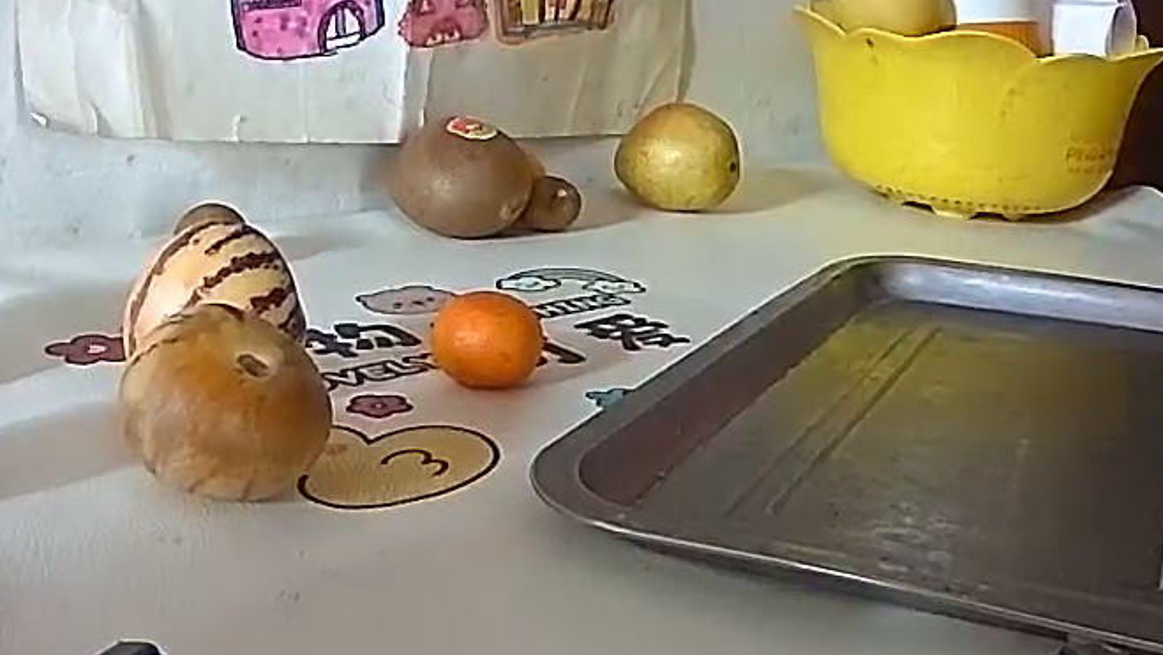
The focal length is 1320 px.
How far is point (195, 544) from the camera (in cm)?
29.2
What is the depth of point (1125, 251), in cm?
64.4
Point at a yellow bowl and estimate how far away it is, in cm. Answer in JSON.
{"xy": [975, 120], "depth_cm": 64.8}
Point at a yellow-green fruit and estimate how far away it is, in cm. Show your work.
Pixel: (678, 156)
Opposite edges: (615, 157), (742, 157)
Apparent size = 742 - 615 = 127 px
True size: about 6.4 cm
Depth = focal length * true size / apparent size = 1320 * 6.4 / 127 = 66.5 cm
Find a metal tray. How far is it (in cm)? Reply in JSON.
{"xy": [983, 456], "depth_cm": 37.3}
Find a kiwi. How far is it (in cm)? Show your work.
Pixel: (463, 177)
Opposite edges: (399, 147), (524, 212)
Apparent size = sqrt((524 - 399)^2 + (212 - 147)^2) = 141 px
True size: about 6.4 cm
Depth = focal length * true size / apparent size = 1320 * 6.4 / 141 = 59.9 cm
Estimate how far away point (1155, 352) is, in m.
0.466
